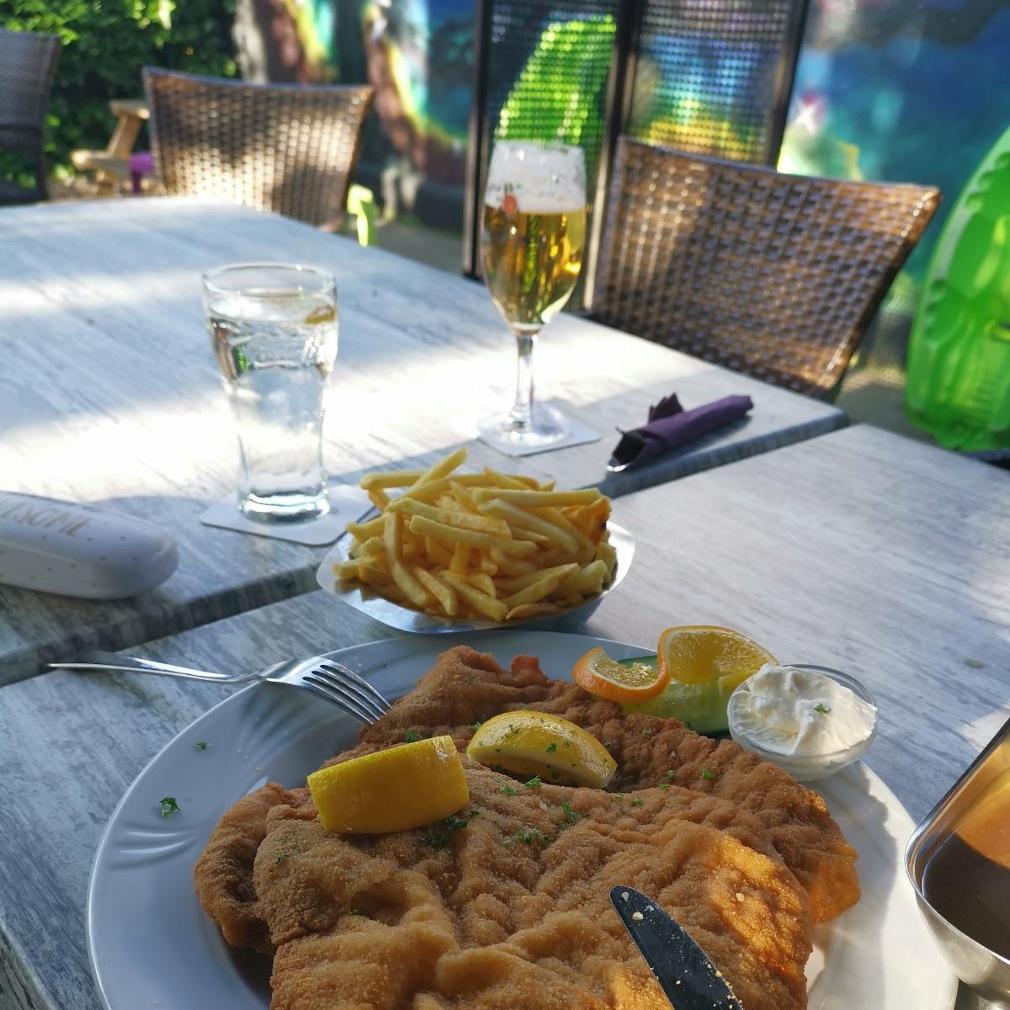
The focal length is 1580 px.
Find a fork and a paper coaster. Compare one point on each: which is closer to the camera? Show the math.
Fork: pixel (278, 672), depth ≈ 73.7 cm
Paper coaster: pixel (297, 532), depth ≈ 89.7 cm
Depths: 73.7 < 89.7
Answer: fork
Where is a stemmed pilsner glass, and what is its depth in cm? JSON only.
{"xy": [532, 264], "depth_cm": 100.7}
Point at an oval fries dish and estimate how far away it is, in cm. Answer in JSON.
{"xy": [474, 550], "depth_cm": 79.5}
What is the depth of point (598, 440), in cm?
104.8
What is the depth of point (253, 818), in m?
0.65
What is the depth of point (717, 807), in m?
0.65
